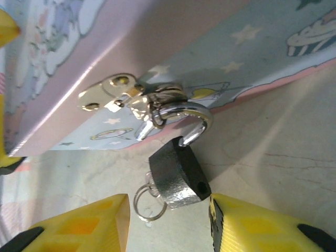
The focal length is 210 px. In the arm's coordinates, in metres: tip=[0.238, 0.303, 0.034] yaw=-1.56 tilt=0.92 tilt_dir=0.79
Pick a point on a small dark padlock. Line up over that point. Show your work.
Small dark padlock: pixel (177, 177)
Going straight down, the gripper lands at: (181, 201)
Gap right in the picture ≈ 0.002 m
Gap up in the picture ≈ 0.012 m
Picture right, in the arm's axes = (cos(yaw), sin(yaw)) = (cos(-1.56), sin(-1.56)) = (0.011, -1.000)
Picture up, in the arm's axes = (-sin(yaw), cos(yaw)) = (1.000, 0.011)
Move = gap right · picture right + gap up · picture up = 0.002 · (0.011, -1.000) + 0.012 · (1.000, 0.011) = (0.012, -0.002) m
Goal = tip + move = (0.238, 0.303) + (0.012, -0.002) = (0.250, 0.301) m
Distance to move = √(0.012² + (-0.002)²) = 0.012 m
Already lined up (within 0.02 m)? 0.012 < 0.02, so yes
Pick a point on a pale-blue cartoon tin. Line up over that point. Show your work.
Pale-blue cartoon tin: pixel (157, 37)
Going straight down, the gripper lands at: (181, 201)
Gap right in the picture ≈ 0.038 m, after correcting for the viewing angle (in raw pixels, the point is left of the landing spot)
Gap up in the picture ≈ 0.047 m
Picture right, in the arm's axes = (cos(yaw), sin(yaw)) = (cos(-1.56), sin(-1.56)) = (0.011, -1.000)
Picture up, in the arm's axes = (-sin(yaw), cos(yaw)) = (1.000, 0.011)
Move = gap right · picture right + gap up · picture up = 0.038 · (0.011, -1.000) + 0.047 · (1.000, 0.011) = (0.047, -0.037) m
Goal = tip + move = (0.238, 0.303) + (0.047, -0.037) = (0.285, 0.266) m
Distance to move = √(0.047² + (-0.037)²) = 0.060 m
Already lined up (within 0.02 m)? 0.060 ≥ 0.02, so no
